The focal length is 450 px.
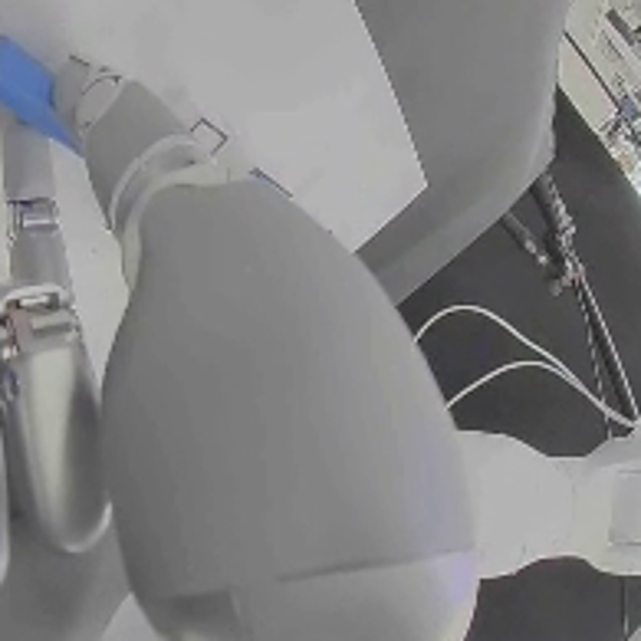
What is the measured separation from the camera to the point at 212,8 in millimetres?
122

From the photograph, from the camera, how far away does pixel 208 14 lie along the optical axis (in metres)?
0.123

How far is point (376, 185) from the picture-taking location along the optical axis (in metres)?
0.312

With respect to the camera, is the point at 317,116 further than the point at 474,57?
No

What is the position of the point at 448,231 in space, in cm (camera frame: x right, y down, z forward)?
(16.8, -8.5, 57.9)

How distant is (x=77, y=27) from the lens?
9.6cm

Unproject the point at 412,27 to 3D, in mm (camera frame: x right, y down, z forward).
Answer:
(52, -108, 202)

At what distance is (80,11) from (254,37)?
66mm

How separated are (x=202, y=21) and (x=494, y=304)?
0.866 metres

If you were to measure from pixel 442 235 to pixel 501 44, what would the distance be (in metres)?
0.303

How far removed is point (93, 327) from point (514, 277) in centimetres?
83.5

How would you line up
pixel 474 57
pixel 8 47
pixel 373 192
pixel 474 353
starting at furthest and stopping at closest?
pixel 474 353, pixel 373 192, pixel 474 57, pixel 8 47

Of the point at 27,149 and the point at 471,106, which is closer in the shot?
the point at 27,149

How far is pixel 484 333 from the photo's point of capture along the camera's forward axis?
906 mm

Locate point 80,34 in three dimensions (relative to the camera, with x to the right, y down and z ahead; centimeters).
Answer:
(-6.3, -6.4, 9.8)

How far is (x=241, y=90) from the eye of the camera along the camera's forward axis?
159 millimetres

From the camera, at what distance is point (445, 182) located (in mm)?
413

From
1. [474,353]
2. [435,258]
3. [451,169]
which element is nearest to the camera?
[451,169]

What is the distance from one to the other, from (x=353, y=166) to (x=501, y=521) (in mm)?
296

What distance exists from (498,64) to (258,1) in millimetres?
231

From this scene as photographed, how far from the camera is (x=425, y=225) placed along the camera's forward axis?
48.5 centimetres

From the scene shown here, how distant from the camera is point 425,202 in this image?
0.422 metres

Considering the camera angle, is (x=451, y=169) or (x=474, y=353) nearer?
(x=451, y=169)
